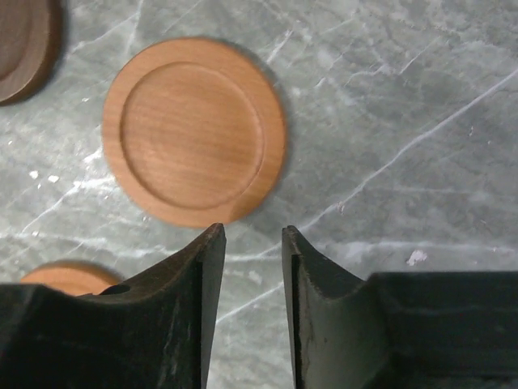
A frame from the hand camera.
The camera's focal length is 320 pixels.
If the brown coaster at (x=31, y=24) slid sideways at a constant speed, which way, right or left, would get it out of the photo later?
right
Of two statements, 'the brown coaster at (x=31, y=24) is left of the centre' and 'the brown coaster at (x=31, y=24) is right of the centre', which is false, the second or the first?
the second
